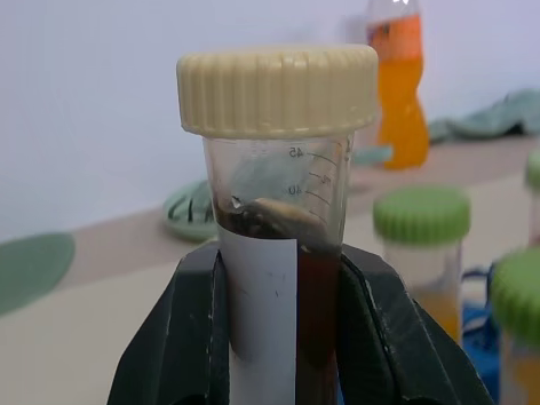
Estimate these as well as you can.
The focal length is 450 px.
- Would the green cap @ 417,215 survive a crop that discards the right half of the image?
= no
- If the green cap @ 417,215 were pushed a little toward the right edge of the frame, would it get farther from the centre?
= yes
